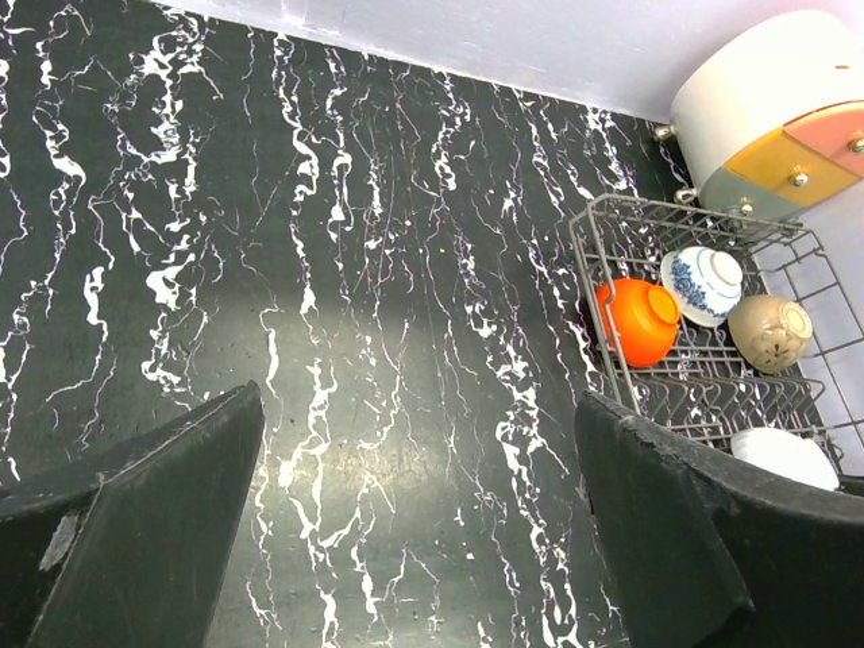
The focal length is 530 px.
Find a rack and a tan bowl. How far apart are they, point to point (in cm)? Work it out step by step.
Rack: at (704, 392), depth ≈ 66.5 cm
Tan bowl: at (770, 324), depth ≈ 67.6 cm
Gap in the image plane ≈ 12.6 cm
Depth gap = 67.6 - 66.5 = 1.1 cm
Distance = √(gap in the image plane² + depth gap²) = √(12.6² + 1.1²) = 12.6 cm
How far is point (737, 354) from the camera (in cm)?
72.1
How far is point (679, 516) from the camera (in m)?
0.090
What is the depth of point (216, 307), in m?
0.465
